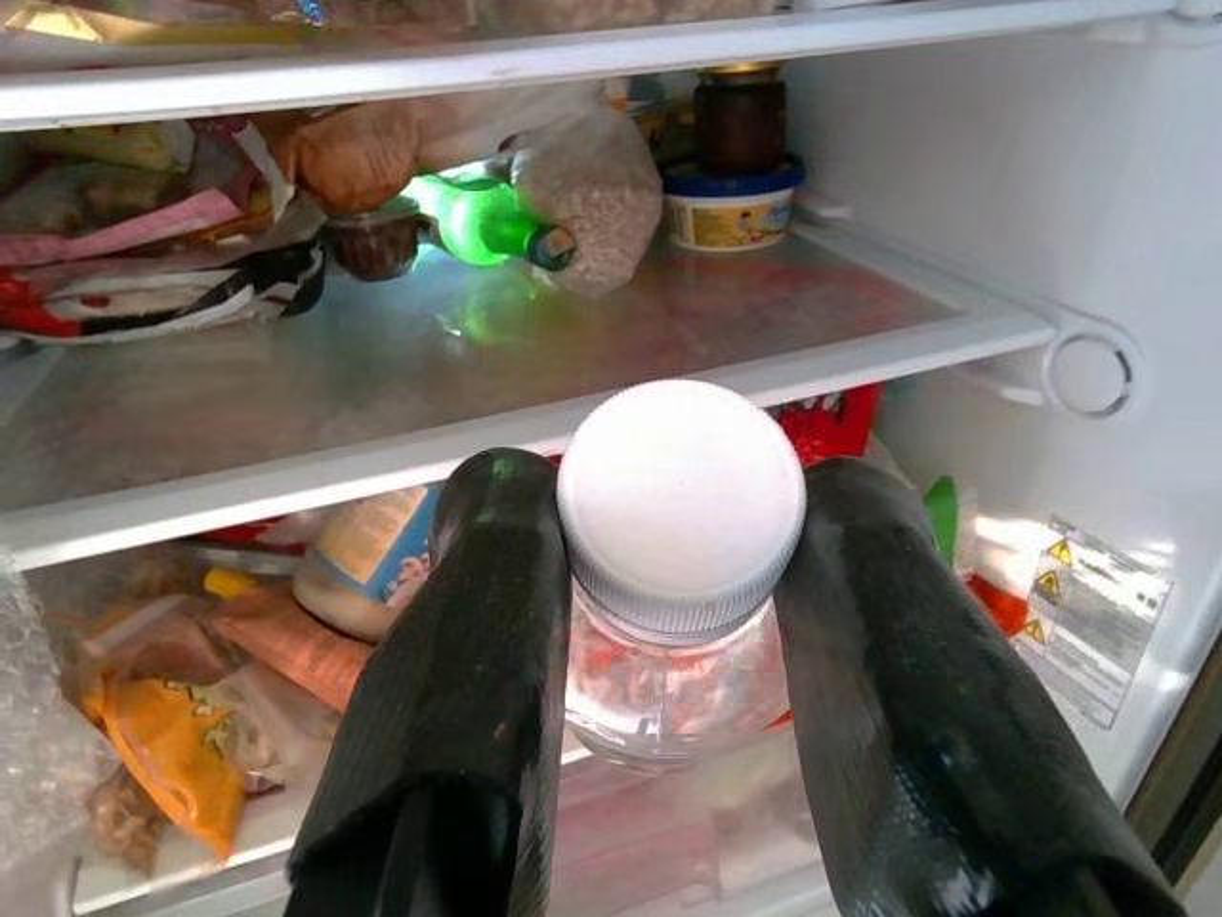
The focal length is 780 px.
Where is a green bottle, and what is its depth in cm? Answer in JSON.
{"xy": [482, 218], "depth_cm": 55.7}
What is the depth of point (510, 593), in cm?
7.4
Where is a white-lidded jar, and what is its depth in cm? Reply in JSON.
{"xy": [680, 491], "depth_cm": 9.0}
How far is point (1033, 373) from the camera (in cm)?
42.7
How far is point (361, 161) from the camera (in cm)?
48.4
